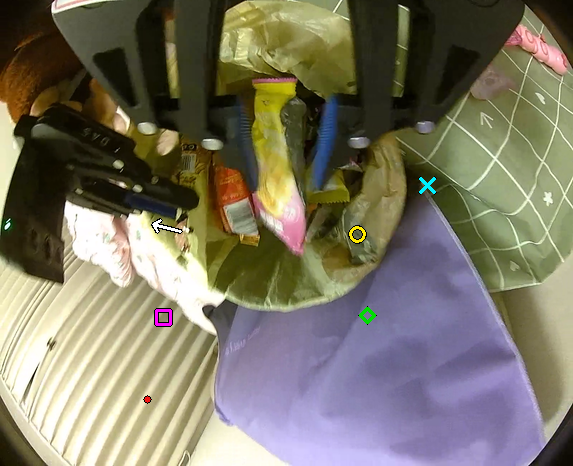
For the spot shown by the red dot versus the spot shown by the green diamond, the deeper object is the spot shown by the red dot.
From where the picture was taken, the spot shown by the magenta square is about 1587 mm away.
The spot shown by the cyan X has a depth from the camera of 232 mm.
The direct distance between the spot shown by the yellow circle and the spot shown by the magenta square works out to 1965 mm.
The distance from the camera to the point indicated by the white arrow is 188 mm.
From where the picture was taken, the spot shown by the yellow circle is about 142 mm away.
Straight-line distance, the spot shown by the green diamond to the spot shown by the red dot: 1865 mm.
